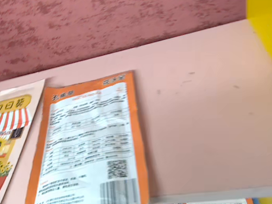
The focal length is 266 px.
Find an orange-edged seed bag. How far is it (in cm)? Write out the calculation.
Location: (89, 153)
Edge pixels: (33, 163), (144, 146)
Size in the image = √((144 − 33)² + (163 − 146)²) = 112 px
Physical size ≈ 10.8 cm
Depth = focal length × physical size / size in the image = 266 × 10.8 / 112 = 25.7 cm
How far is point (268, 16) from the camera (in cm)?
24.4
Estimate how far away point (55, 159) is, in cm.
25.4
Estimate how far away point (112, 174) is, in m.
0.22
